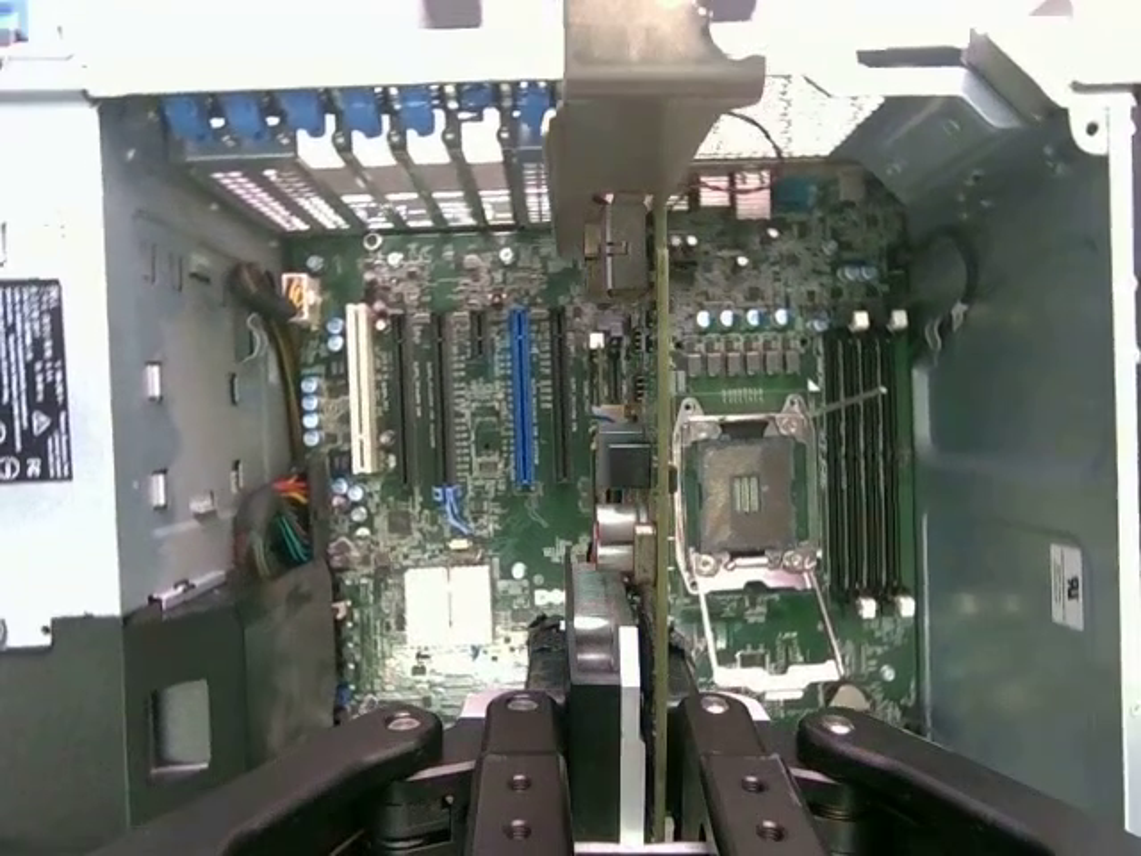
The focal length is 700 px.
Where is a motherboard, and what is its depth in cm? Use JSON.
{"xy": [469, 373], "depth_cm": 36.7}
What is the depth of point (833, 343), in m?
0.368
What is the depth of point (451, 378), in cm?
36.6
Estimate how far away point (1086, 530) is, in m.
0.246
